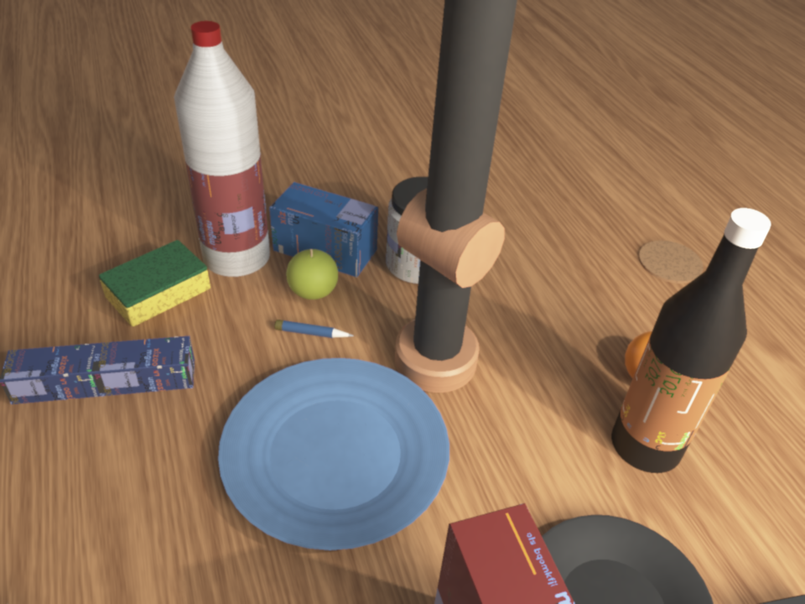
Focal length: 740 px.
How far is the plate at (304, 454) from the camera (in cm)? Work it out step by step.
Actual size ≈ 23.1 cm
Endpoints: (219, 454), (449, 454)
Size in the image = 449 - 219 = 230 px
Distance = focal length * actual size / size in the image = 740 * 23.1 / 230 = 74.3 cm
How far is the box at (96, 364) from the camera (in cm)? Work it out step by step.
Actual size ≈ 5.7 cm
Endpoints: (95, 343), (99, 396)
Size in the image = sqrt((99 - 95)^2 + (396 - 343)^2) = 53 px
Distance = focal length * actual size / size in the image = 740 * 5.7 / 53 = 79.6 cm
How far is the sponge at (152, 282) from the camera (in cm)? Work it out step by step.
Actual size ≈ 11.5 cm
Endpoints: (111, 303), (199, 259)
Size in the image = sqrt((199 - 111)^2 + (303 - 259)^2) = 98 px
Distance = focal length * actual size / size in the image = 740 * 11.5 / 98 = 86.8 cm
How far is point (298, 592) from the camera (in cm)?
66.1
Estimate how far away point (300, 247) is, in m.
0.97
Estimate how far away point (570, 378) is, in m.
0.86
